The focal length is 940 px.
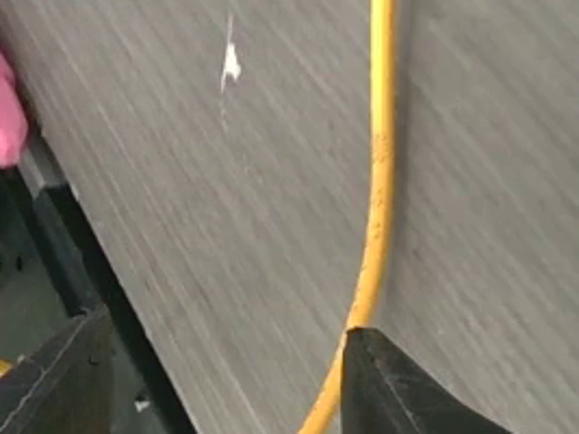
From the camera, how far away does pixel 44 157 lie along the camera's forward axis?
39.3 cm

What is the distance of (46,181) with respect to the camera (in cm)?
38.9

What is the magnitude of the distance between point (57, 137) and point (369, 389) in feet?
0.947

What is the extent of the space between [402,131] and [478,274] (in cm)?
4.3

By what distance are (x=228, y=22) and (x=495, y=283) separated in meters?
0.123

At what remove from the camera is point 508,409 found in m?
0.231

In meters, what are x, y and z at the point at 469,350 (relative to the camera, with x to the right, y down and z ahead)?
(0.045, 0.034, 0.238)

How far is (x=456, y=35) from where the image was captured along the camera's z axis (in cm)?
23.7

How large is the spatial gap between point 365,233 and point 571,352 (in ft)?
0.221

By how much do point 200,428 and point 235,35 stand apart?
0.132 meters

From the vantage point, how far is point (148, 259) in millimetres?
336

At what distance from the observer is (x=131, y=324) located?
1.147 feet

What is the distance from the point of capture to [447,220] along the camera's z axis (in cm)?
24.1

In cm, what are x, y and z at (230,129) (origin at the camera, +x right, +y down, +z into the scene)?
(-1.9, -2.8, 30.0)

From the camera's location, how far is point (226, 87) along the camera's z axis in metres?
0.300

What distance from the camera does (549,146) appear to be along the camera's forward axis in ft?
0.721

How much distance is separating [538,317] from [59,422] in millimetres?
145

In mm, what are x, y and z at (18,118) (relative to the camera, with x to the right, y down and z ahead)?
(-112, -40, 380)
